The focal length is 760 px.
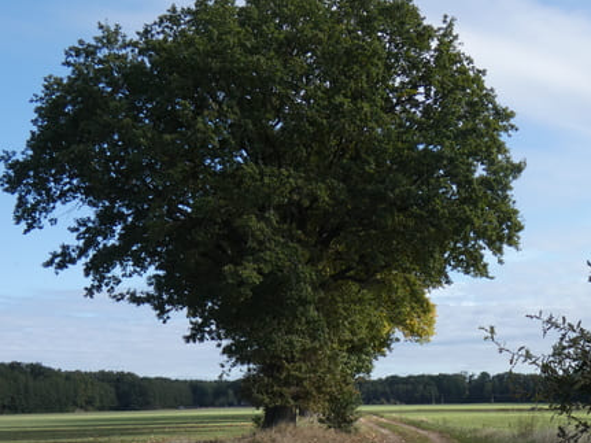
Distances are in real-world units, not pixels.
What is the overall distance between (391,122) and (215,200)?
260 inches

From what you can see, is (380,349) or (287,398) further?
(380,349)

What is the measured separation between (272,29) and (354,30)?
308 cm

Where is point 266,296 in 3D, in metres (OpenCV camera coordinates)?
(-0.94, 2.49, 25.27)

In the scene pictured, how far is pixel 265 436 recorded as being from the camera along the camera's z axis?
25502 mm

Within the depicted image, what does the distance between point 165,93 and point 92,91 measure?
3184 millimetres

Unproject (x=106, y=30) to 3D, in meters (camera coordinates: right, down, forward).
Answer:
(-6.82, -6.90, 28.04)

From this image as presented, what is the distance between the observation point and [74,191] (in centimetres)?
2767

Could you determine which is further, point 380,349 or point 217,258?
point 380,349

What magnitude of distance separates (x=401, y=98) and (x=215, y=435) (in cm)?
2004

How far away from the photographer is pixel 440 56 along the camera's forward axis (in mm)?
26930

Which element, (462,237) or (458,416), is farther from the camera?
(458,416)

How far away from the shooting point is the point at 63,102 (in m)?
27.8

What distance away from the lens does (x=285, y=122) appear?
2497cm

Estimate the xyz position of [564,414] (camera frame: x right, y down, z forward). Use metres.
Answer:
(3.20, 2.31, 8.87)

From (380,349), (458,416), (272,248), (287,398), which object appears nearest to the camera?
(272,248)

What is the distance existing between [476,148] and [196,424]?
44108 mm

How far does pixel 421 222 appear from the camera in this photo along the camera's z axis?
2466cm

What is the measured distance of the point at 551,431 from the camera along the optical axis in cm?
2392

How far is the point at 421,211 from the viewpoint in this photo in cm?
2376

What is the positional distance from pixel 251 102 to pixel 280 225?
4188 mm

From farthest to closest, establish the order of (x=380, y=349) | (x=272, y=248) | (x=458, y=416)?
(x=458, y=416) > (x=380, y=349) > (x=272, y=248)

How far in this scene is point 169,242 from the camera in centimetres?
2666
